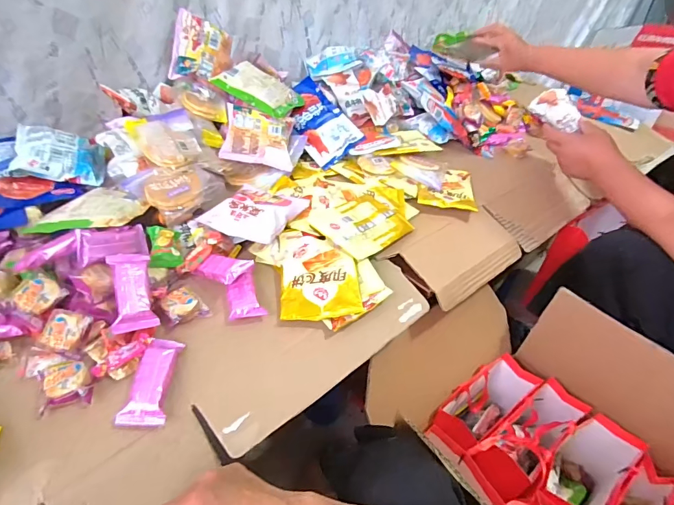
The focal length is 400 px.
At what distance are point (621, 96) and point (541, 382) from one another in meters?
0.640

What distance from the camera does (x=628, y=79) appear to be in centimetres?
86.1

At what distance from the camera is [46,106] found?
0.648 meters

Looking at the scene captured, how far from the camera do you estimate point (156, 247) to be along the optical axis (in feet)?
1.701

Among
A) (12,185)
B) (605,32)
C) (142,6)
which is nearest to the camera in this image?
(12,185)

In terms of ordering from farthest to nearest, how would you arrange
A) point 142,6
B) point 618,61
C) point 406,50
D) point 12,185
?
point 406,50 → point 618,61 → point 142,6 → point 12,185

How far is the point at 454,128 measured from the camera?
885mm

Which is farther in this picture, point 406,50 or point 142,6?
point 406,50

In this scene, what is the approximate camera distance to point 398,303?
0.560m

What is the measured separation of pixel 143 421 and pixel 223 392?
8.1 centimetres

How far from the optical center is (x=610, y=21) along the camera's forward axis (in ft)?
6.308

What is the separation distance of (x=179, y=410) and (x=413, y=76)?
3.114ft

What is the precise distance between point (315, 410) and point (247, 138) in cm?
59.5

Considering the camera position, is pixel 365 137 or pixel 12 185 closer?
pixel 12 185

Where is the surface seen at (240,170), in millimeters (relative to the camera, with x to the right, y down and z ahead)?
(-163, -138, 680)

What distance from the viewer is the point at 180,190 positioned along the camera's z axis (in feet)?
1.894

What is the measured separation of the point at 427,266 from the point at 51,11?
0.667 m

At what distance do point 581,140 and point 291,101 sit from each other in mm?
546

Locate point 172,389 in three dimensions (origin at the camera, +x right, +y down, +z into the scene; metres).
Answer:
(-0.177, 0.147, 0.430)

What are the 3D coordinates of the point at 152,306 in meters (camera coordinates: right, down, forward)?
(-0.220, 0.064, 0.477)

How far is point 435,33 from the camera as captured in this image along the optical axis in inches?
46.62

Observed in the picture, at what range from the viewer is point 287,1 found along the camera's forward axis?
84.3 cm

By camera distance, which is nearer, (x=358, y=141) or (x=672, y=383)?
(x=672, y=383)
